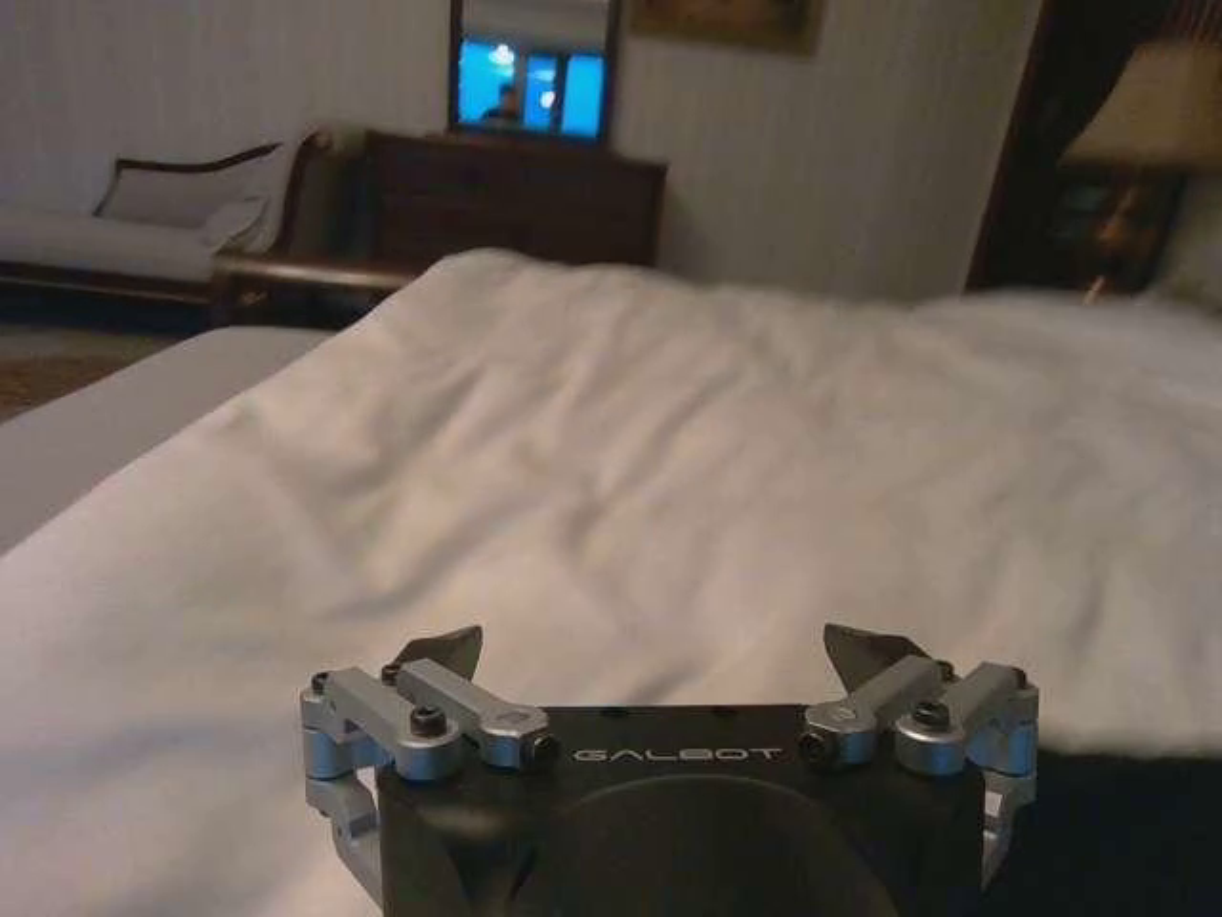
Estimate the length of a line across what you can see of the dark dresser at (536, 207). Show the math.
Real size ≈ 112.4 cm
Opposite edges: (371, 198), (659, 214)
Apparent size = √((659 - 371)² + (214 - 198)²) = 288 px
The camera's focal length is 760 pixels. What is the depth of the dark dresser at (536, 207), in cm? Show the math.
Depth = focal length · real size / apparent size = 760 · 112.4 / 288 = 296.6 cm
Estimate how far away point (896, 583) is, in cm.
45.0
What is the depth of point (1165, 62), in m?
2.107
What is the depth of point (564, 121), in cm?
328.4
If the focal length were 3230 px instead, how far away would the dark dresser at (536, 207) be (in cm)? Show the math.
Depth = focal length · real size / apparent size = 3230 · 112.4 / 288 = 1260.6 cm
